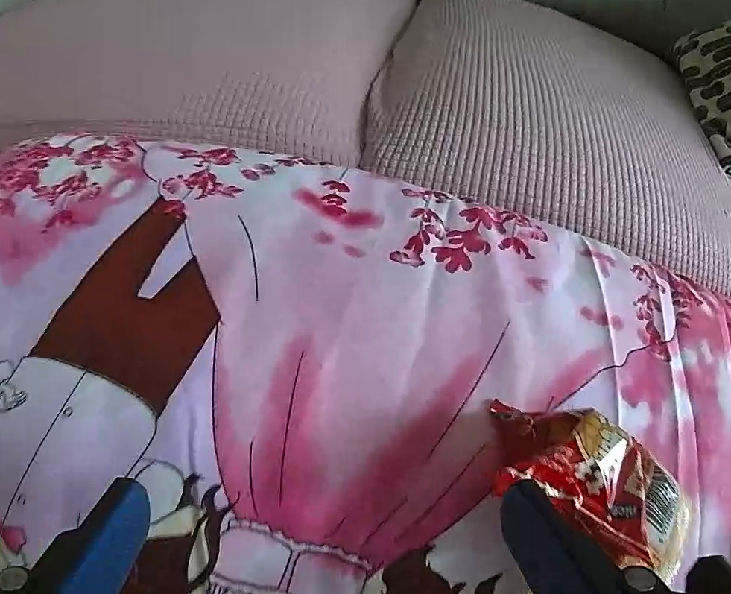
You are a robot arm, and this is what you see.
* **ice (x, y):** not visible
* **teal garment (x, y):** teal garment not visible
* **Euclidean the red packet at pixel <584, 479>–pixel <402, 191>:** 0.20 m
